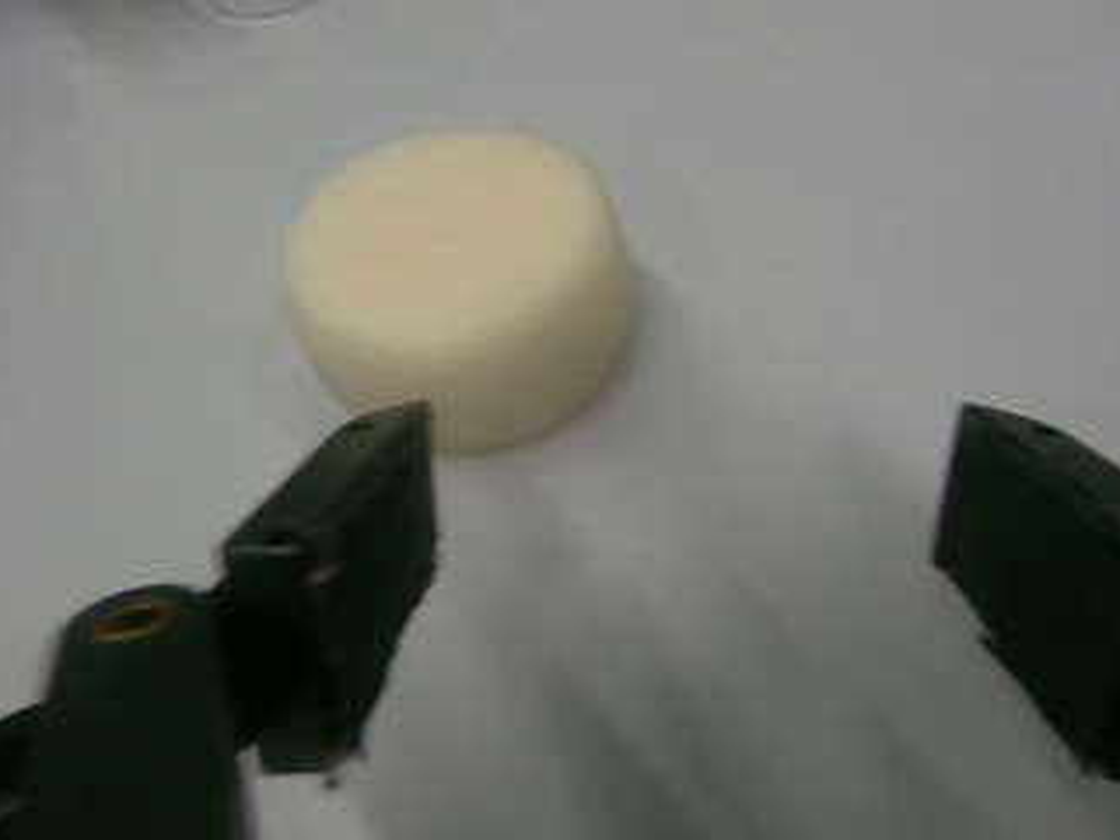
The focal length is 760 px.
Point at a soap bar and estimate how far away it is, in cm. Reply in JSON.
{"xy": [460, 271], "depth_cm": 13.6}
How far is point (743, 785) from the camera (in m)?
0.12
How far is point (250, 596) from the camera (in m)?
0.07
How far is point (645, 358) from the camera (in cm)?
16.7
